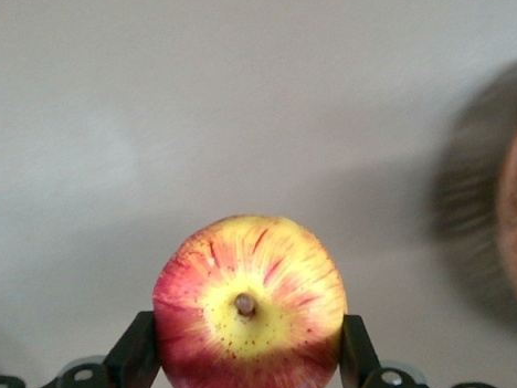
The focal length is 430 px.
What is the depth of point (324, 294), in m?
0.139
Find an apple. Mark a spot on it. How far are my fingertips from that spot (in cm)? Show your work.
Where the fingertips would meet: at (249, 348), depth ~ 16.4 cm
Apple: at (249, 300), depth ~ 13.9 cm
Forward = object depth - fingertip depth = 13.9 - 16.4 = -2.5 cm
Right of the fingertips ~ 0.2 cm
Down from the fingertips ~ -2.5 cm
Total distance = sqrt(forward**2 + right**2 + down**2) = sqrt((-2.5)**2 + 0.2**2 + (-2.5)**2) = 3.5 cm
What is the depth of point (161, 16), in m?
0.337
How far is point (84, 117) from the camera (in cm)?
34.8
